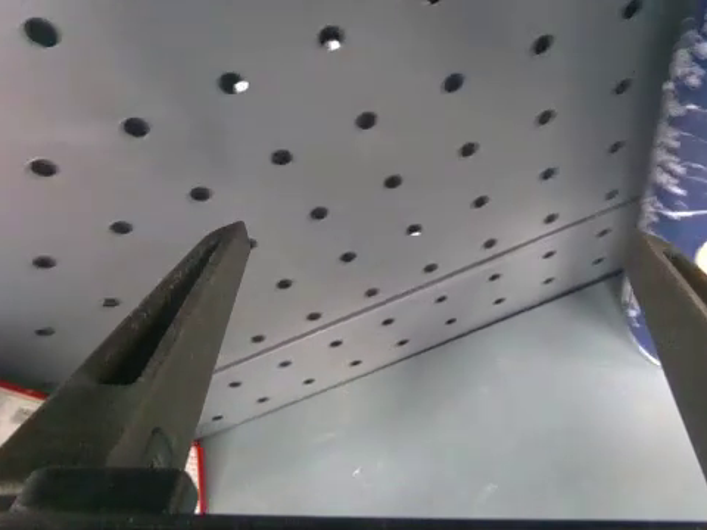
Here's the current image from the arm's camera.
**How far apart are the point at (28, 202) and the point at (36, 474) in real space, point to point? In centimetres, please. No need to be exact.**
I get 8 cm.

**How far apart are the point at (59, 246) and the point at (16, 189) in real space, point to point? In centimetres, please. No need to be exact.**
I get 2 cm.

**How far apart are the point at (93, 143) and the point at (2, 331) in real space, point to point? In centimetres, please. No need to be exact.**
I get 7 cm.

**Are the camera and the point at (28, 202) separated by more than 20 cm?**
Nope.

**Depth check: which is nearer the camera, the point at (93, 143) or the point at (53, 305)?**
Going with the point at (93, 143).

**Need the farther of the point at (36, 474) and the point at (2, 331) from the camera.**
The point at (2, 331) lies farther out.

